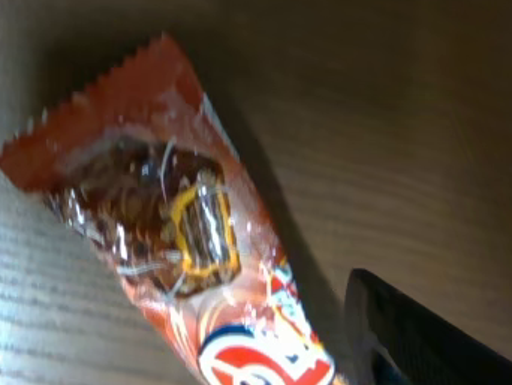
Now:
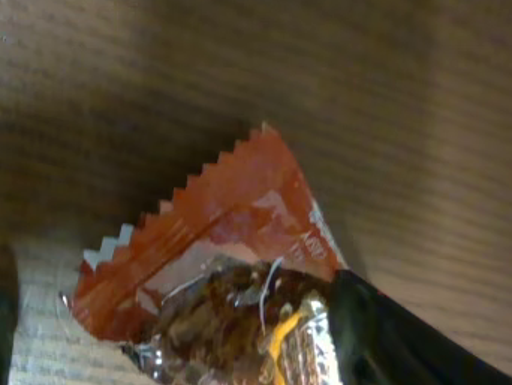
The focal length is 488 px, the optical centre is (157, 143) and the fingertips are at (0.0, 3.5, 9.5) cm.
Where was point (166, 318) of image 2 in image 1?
[77, 178]
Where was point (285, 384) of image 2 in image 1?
[186, 244]
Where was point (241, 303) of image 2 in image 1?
[146, 174]
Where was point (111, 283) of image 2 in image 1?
[32, 150]
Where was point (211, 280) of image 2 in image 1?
[114, 152]
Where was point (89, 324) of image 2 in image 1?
[14, 178]
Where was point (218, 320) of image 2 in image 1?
[121, 184]
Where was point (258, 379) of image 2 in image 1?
[159, 236]
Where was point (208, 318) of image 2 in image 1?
[112, 181]
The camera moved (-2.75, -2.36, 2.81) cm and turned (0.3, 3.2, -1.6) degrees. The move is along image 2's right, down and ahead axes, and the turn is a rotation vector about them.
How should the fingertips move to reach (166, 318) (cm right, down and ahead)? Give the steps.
In image 1: (77, 178)
Lens distortion: small
Corrected for the turn = (77, 178) rotated by (-0.3, -3.2, 1.6) degrees = (48, 178)
Disparity in y = 178 - 318 = -140 px
Pixels from centre = 178 - 143 = 35 px
Depth = (focal length * move down - pixels from centre * move ahead) / disparity = (488 * (-2.36) - 35 * 2.81) / (-140) = (-1151.68 - 98.35) / (-140) = -1250.03 / (-140) = 8.9 cm
Right of the camera = (x - centre x) * depth / focal length = (166 - 157) * 8.9 / 488 = 0.2 cm
Down from the camera = (y - centre y) * depth / focal length = (318 - 143) * 8.9 / 488 = 3.2 cm
From the fingertips = (right, down, depth) - fingertips = (0.2, 3.2, 8.9) - (0.0, 3.5, 9.5) = (0.2, -0.3, -0.6) cm
Between the fingers? yes
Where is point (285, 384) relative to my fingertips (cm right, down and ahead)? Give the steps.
In image 1: (186, 244)
Lens distortion: small
Corrected for the turn = (186, 244) rotated by (-0.3, -3.2, 1.6) degrees = (156, 247)
Disparity in y = 247 - 384 = -137 px
Pixels from centre = 247 - 143 = 104 px
Depth = (focal length * move down - pixels from centre * move ahead) / disparity = (488 * (-2.36) - 104 * 2.81) / (-137) = (-1151.68 - 292.24) / (-137) = -1443.92 / (-137) = 10.5 cm
Right of the camera = (x - centre x) * depth / focal length = (285 - 157) * 10.5 / 488 = 2.8 cm
Down from the camera = (y - centre y) * depth / focal length = (384 - 143) * 10.5 / 488 = 5.2 cm
From the fingertips = (right, down, depth) - fingertips = (2.8, 5.2, 10.5) - (0.0, 3.5, 9.5) = (2.8, 1.7, 1.0) cm
Between the fingers? no
